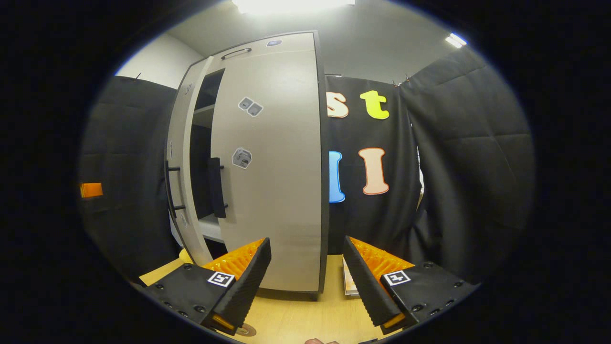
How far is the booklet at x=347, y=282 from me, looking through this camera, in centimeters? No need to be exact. Maybe 43 cm.
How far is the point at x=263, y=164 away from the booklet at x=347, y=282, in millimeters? It comes to 554 mm.
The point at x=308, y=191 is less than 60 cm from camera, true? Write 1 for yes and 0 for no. 1
